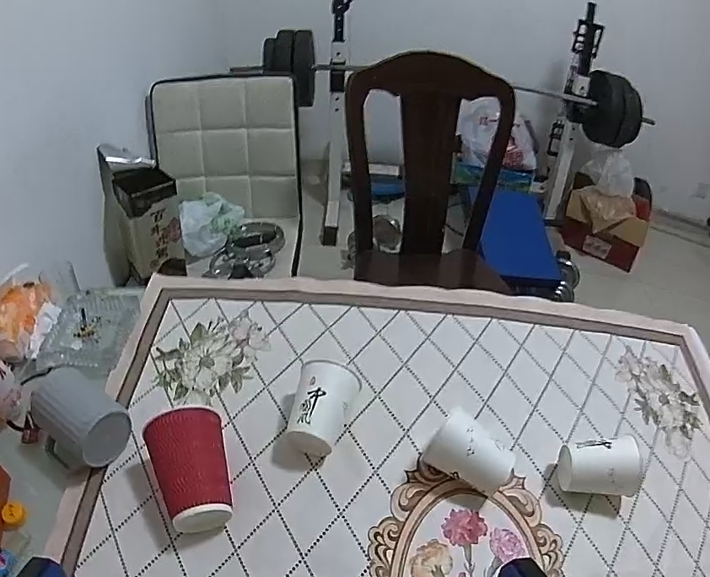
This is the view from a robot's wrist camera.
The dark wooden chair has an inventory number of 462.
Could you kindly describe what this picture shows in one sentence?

Several cups lie on and beside a patterned tablecloth, with chairs and a barbell on a rack in the background.

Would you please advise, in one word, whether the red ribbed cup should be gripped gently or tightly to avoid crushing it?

Gently

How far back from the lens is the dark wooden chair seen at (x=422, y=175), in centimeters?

130.1 centimeters

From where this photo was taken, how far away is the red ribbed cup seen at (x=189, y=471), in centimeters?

45.1 centimeters

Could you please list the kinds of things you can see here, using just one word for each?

Cups, tablecloth, chairs, barbell, bench, bags, boxes, ashtray

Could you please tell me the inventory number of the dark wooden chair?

It is 462

